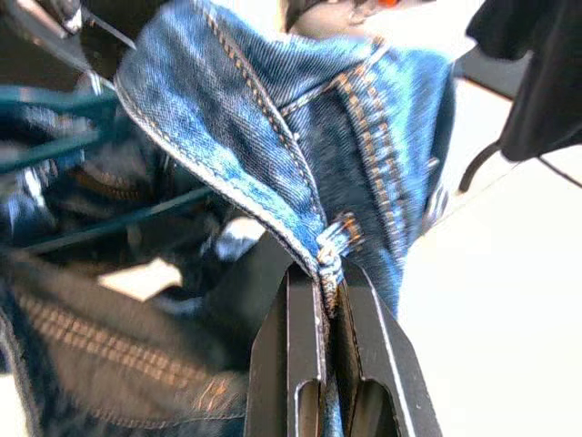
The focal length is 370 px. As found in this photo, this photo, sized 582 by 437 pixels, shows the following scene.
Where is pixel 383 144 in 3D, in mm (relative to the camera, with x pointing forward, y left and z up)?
(110, -28, 21)

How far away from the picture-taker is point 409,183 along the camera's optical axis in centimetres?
11.6

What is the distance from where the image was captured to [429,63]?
0.12 metres

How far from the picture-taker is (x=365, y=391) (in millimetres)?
65

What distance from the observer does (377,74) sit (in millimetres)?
106

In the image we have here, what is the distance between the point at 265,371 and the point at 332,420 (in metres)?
0.02

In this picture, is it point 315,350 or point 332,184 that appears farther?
point 332,184

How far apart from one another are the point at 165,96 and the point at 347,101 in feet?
0.17

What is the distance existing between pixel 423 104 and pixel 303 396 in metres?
0.09

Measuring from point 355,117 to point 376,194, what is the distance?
0.078 ft

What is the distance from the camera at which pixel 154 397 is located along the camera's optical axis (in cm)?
13.1

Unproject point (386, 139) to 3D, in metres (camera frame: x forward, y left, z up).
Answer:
(0.111, -0.029, 0.022)

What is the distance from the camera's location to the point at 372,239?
112 millimetres

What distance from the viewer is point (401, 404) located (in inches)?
2.35

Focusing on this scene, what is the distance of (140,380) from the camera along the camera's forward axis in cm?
13.4

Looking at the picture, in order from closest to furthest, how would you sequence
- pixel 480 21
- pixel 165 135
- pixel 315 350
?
pixel 315 350 → pixel 165 135 → pixel 480 21
